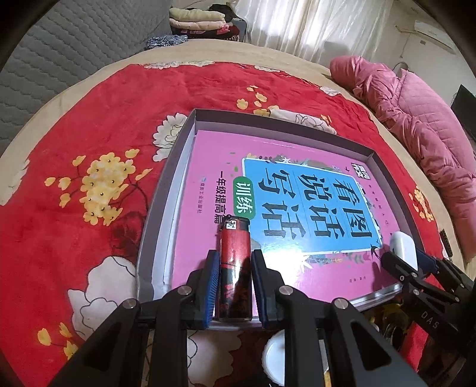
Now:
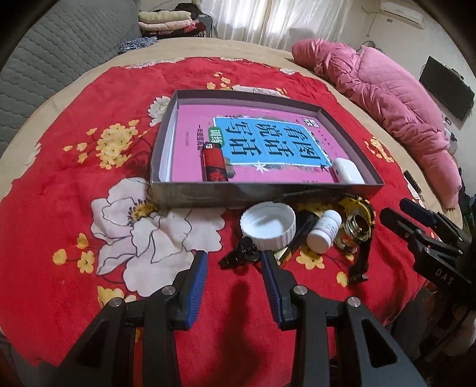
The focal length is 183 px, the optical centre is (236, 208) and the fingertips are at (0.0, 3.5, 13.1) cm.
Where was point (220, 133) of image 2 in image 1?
[251, 191]
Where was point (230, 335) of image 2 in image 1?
out of view
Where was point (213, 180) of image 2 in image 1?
[231, 298]
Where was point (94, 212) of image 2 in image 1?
[72, 306]
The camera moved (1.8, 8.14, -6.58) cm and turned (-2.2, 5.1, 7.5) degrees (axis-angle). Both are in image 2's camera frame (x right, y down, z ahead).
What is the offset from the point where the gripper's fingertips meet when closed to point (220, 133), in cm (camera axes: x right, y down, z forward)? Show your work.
In image 1: (251, 191)
Lens distortion: too large to triangulate
Depth ≈ 24.2 cm
Right of the camera ≈ -2.1 cm
Down from the camera ≈ -10.6 cm
Offset = (right, down, depth) - fingertips = (-2.1, -10.6, 24.2) - (0.0, 3.5, 13.1) = (-2.1, -14.1, 11.1) cm
Between the fingers? no
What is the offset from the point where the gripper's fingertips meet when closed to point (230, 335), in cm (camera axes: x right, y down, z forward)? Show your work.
In image 1: out of view, so can't triangulate
Depth ≈ 11.7 cm
Right of the camera ≈ -0.4 cm
Down from the camera ≈ 9.9 cm
Offset = (right, down, depth) - fingertips = (-0.4, 9.9, 11.7) - (0.0, 3.5, 13.1) = (-0.4, 6.4, -1.4) cm
Between the fingers? no
